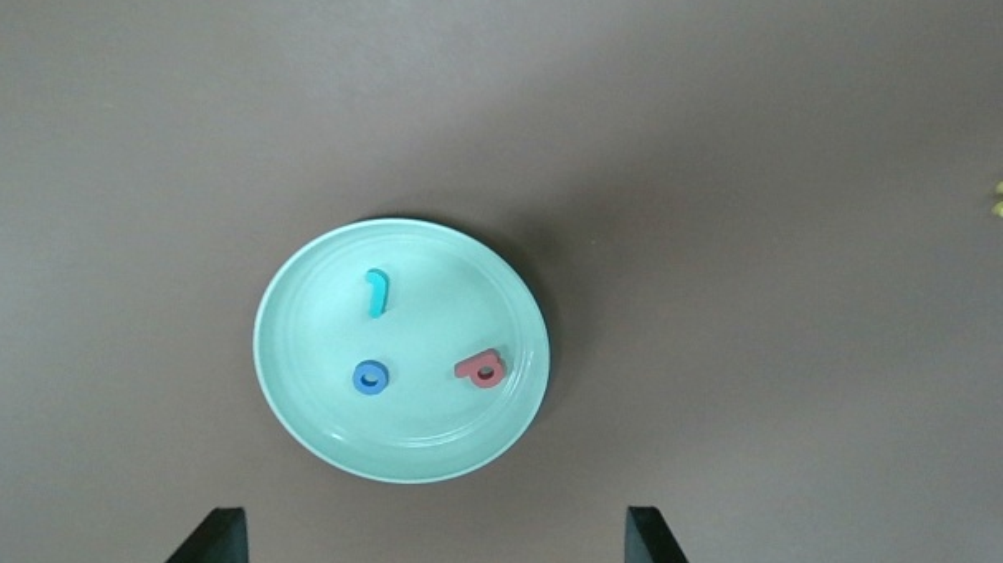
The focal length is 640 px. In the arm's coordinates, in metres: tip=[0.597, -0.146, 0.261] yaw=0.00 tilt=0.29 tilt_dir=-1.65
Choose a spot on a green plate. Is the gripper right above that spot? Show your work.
Green plate: pixel (443, 283)
Going straight down, the gripper lands at: (472, 219)
Offset right in the image ≈ -0.019 m
Offset up in the image ≈ -0.040 m
Image right, in the arm's axes = (cos(yaw), sin(yaw)) = (cos(0.00), sin(0.00)) = (1.000, 0.000)
Image up, in the arm's axes = (-sin(yaw), cos(yaw)) = (0.000, 1.000)
Move = offset right · image right + offset up · image up = -0.019 · (1.000, 0.000) + (-0.040) · (0.000, 1.000) = (-0.019, -0.040) m
Goal = tip + move = (0.597, -0.146) + (-0.019, -0.040) = (0.578, -0.186) m
Length of the move = √((-0.019)² + (-0.040)²) = 0.044 m
Lined up (within 0.02 m)? 0.044 ≥ 0.02, so no
